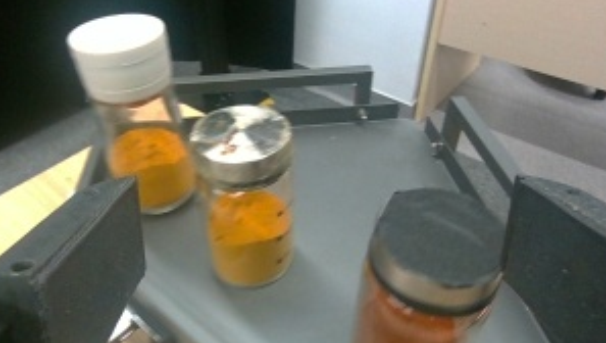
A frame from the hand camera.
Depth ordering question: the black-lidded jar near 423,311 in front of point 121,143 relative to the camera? Yes.
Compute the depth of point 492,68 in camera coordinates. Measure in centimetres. 218.1 centimetres.
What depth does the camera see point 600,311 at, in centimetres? 7.6 centimetres.
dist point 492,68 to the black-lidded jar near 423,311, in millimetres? 2242 millimetres.
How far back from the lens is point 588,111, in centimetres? 188.9 centimetres.
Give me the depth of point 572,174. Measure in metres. 1.582 metres.
